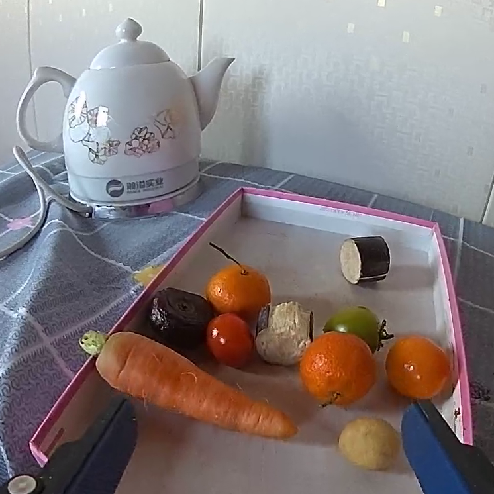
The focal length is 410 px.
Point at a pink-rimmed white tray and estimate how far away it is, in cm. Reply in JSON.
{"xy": [445, 293], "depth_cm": 26.6}
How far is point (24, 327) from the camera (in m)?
0.205
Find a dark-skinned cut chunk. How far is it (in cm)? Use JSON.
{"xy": [366, 260], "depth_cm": 28.6}
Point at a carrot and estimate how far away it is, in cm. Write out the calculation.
Pixel: (193, 389)
Endpoints: (102, 349), (283, 439)
Size in pixels = √((283 − 102)² + (439 − 349)²) = 202 px
True size ≈ 9.5 cm
Depth = focal length × true size / size in pixels = 410 × 9.5 / 202 = 19.3 cm
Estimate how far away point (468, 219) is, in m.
0.428
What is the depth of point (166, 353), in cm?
18.7
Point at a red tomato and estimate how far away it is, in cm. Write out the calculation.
Pixel: (230, 338)
Endpoints: (230, 313), (230, 365)
Size in pixels = 365 − 313 = 52 px
True size ≈ 2.9 cm
Depth = focal length × true size / size in pixels = 410 × 2.9 / 52 = 22.9 cm
